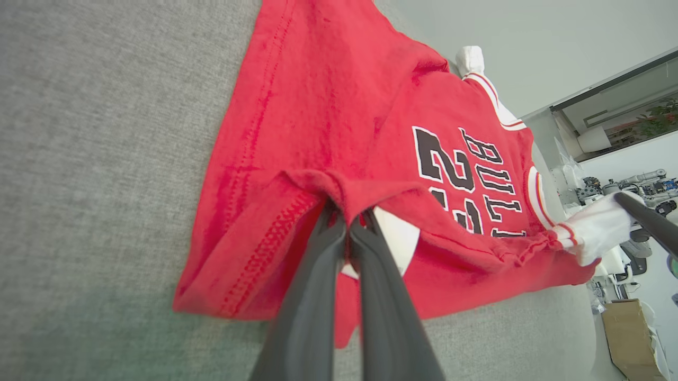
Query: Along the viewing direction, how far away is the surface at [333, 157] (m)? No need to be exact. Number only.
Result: 0.14
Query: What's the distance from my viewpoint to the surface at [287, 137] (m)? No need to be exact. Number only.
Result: 0.13
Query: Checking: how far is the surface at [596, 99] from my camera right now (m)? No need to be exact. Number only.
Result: 3.57
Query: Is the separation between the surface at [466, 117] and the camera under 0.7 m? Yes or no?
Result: Yes
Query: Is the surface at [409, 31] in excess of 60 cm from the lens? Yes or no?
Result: No
